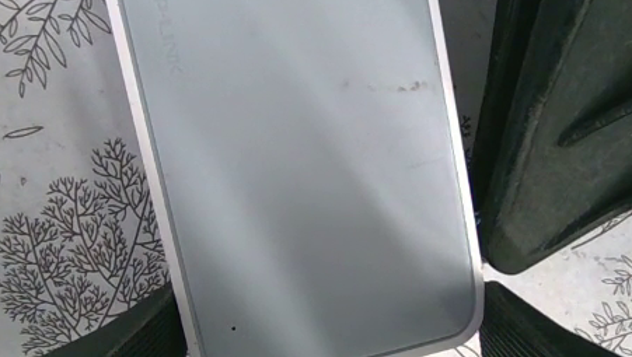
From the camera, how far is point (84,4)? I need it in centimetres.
14.8 centimetres
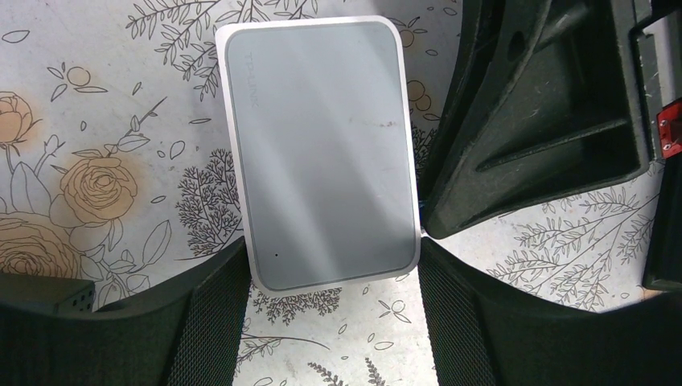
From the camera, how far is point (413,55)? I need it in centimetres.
16.2 centimetres
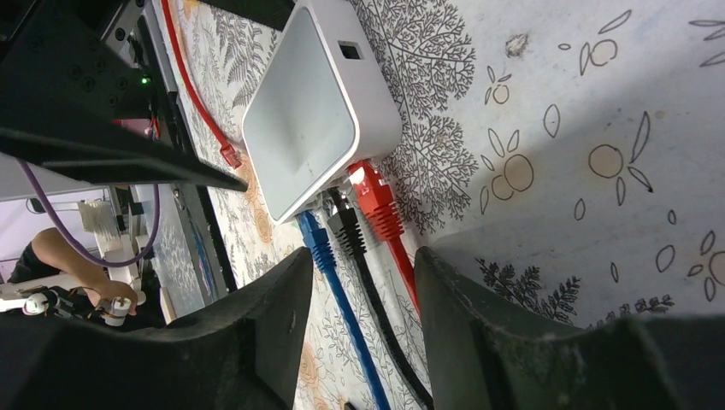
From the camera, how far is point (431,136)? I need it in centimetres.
13.7 centimetres
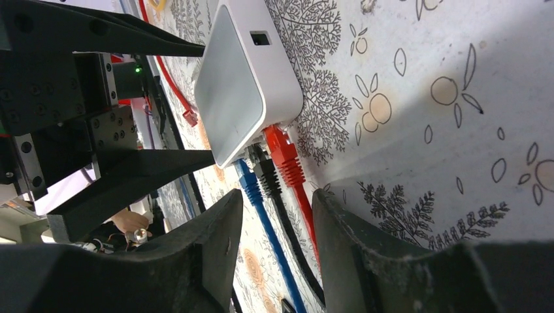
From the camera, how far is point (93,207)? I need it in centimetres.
16.6 centimetres
